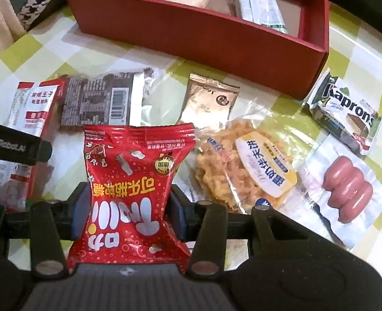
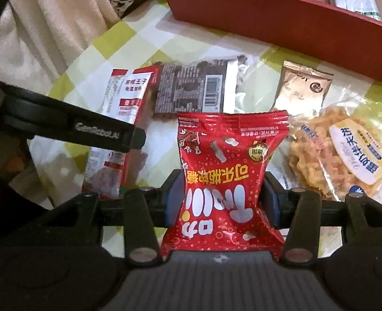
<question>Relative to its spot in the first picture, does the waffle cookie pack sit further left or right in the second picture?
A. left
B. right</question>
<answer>B. right</answer>
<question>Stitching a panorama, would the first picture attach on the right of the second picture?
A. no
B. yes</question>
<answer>B. yes</answer>
